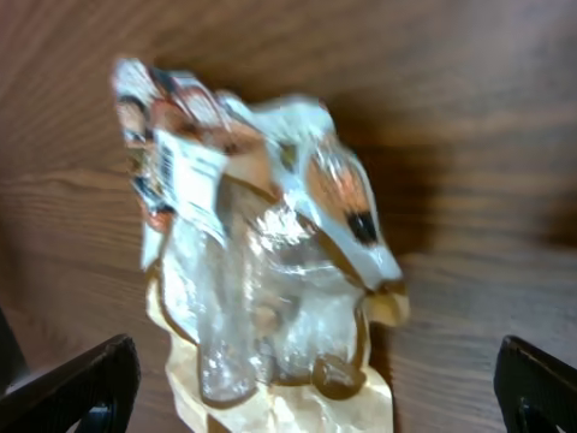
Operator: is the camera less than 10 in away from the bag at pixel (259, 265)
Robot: yep
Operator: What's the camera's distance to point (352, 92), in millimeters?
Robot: 132 mm
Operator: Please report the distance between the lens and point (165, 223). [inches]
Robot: 6.8 in
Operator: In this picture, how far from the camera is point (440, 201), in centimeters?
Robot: 12.5 cm
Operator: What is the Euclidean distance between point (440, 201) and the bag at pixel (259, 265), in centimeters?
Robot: 6.6 cm
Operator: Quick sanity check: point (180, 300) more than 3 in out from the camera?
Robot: yep
